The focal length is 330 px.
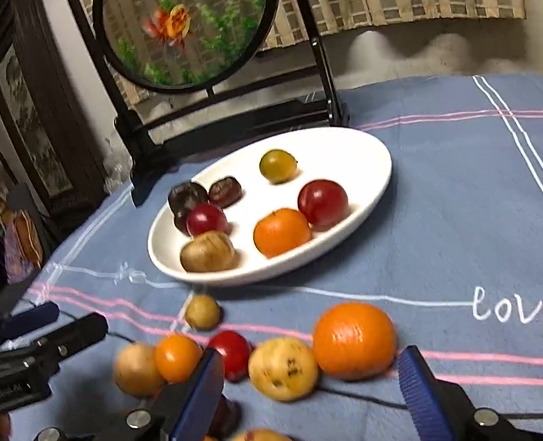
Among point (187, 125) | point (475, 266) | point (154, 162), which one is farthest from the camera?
point (187, 125)

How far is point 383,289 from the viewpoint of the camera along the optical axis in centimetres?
21.1

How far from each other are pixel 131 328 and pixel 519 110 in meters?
0.496

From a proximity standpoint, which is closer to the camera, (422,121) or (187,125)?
(422,121)

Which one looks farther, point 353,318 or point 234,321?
point 234,321

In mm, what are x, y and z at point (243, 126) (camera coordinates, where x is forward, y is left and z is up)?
(492, 44, 143)

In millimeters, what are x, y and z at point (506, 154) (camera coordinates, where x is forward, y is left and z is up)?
(264, -227, 75)

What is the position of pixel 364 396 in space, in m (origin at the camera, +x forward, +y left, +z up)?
(0.157, -0.049, -0.096)

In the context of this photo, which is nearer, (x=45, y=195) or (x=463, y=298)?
(x=463, y=298)

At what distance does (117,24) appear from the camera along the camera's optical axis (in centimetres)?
42.0

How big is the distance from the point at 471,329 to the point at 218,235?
20.1 centimetres

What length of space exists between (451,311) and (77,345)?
22.2 cm

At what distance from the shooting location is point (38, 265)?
5.244 ft

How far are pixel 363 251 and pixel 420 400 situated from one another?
170 millimetres

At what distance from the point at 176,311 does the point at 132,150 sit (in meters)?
0.368

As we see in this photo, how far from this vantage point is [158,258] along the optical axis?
294 mm

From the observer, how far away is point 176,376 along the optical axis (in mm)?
196

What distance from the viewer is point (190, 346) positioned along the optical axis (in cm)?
20.8

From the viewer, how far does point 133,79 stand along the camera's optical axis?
0.472 m

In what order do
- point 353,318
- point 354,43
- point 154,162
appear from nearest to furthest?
point 353,318, point 154,162, point 354,43

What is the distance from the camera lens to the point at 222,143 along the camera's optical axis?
0.514 meters

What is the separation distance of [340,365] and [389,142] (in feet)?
0.948

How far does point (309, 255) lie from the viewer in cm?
23.4
